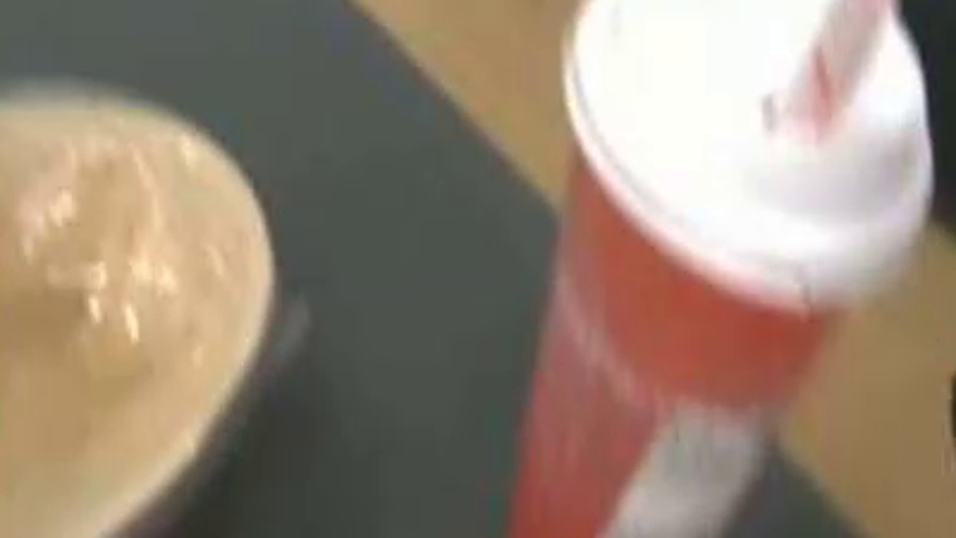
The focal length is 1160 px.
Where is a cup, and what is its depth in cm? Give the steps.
Pixel: (691, 335)
Opposite edges: (556, 259), (874, 296)
Span in the image = √((874 − 556)² + (296 − 259)²) = 320 px
Physical span ≈ 7.7 cm
Depth = focal length × physical span ÷ span in the image = 1160 × 7.7 ÷ 320 = 27.9 cm
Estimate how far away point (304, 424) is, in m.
0.44
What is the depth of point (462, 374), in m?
0.46
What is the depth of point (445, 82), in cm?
56.0
